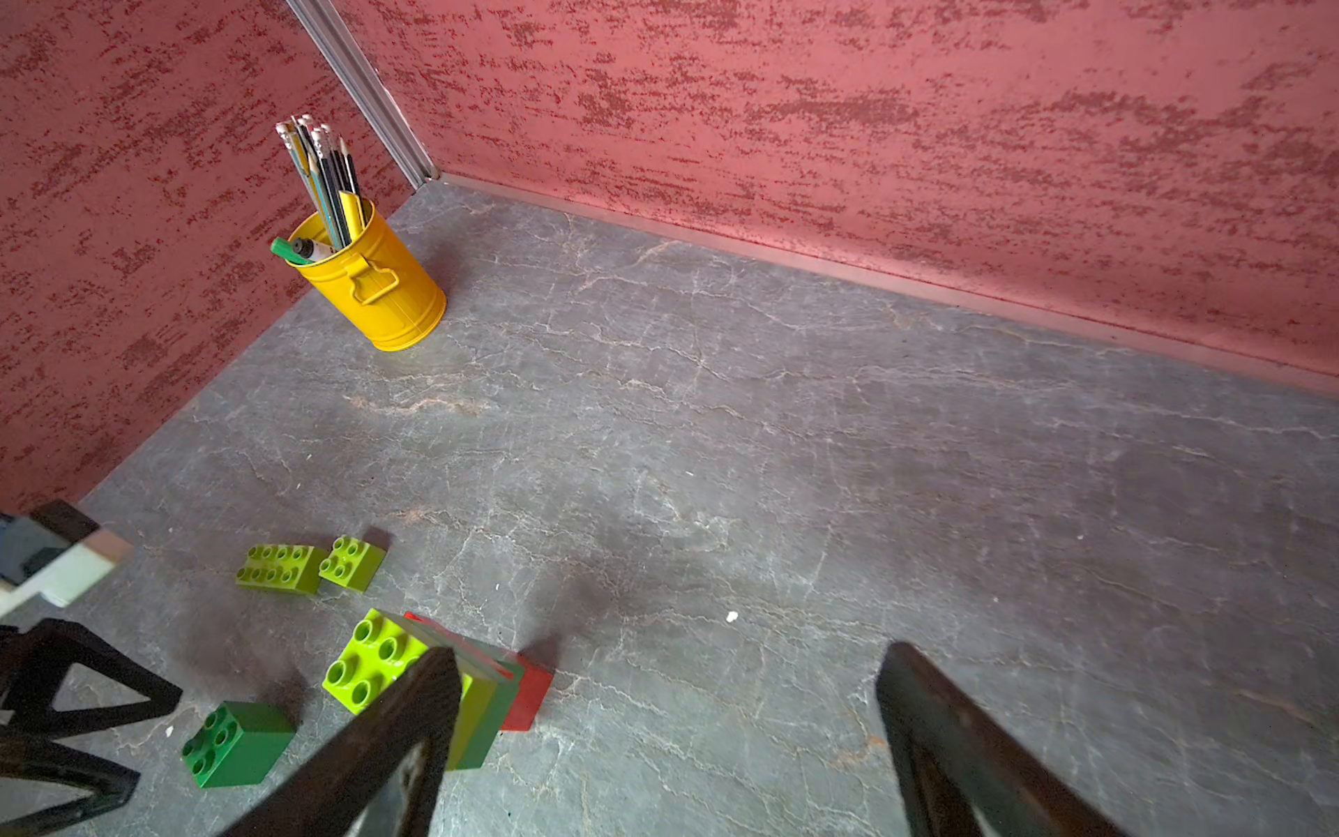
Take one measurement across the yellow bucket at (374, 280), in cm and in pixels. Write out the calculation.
Physical span ≈ 8.5 cm
Opposite edges: (345, 315), (409, 253)
Apparent span = √((409 - 345)² + (315 - 253)²) = 89 px
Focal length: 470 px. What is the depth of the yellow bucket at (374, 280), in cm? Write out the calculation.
Distance from the camera = focal length · physical span / apparent span = 470 · 8.5 / 89 = 44.9 cm
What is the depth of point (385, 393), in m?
0.482
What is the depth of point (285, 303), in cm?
67.4
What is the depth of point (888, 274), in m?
0.406
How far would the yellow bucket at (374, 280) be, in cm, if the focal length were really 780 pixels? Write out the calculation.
Distance from the camera = focal length · physical span / apparent span = 780 · 8.5 / 89 = 74.5 cm
